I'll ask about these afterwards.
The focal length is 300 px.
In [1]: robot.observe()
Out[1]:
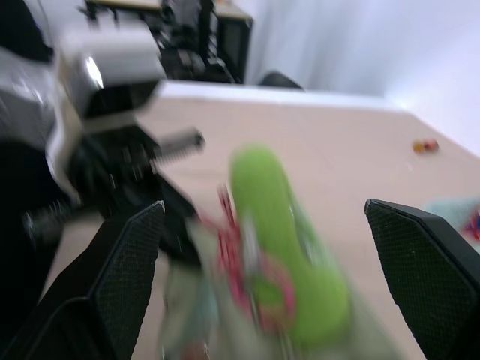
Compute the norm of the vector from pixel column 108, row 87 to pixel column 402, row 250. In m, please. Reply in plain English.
My estimate is 0.138 m.
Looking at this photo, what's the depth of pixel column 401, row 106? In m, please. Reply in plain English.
It's 0.816 m away.
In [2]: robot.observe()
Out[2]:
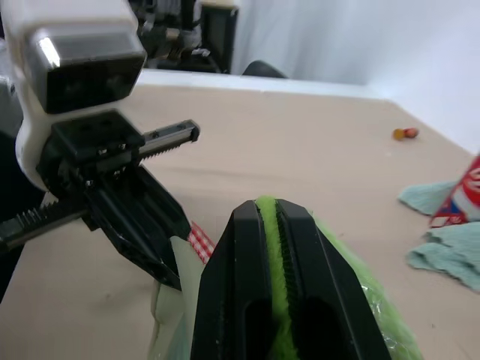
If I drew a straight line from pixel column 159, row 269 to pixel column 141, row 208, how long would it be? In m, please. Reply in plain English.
roughly 0.037 m
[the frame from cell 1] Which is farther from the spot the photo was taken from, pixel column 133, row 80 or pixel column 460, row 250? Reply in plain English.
Probably pixel column 133, row 80.
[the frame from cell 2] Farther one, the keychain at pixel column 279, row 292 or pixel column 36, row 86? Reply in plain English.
Pixel column 36, row 86.
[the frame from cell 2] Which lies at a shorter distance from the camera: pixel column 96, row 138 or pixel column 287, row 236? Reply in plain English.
It's pixel column 287, row 236.
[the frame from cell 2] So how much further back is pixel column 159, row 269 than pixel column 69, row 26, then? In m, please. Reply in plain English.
Close to 0.022 m.
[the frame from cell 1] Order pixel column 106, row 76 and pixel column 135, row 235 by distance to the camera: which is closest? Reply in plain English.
Should be pixel column 135, row 235.
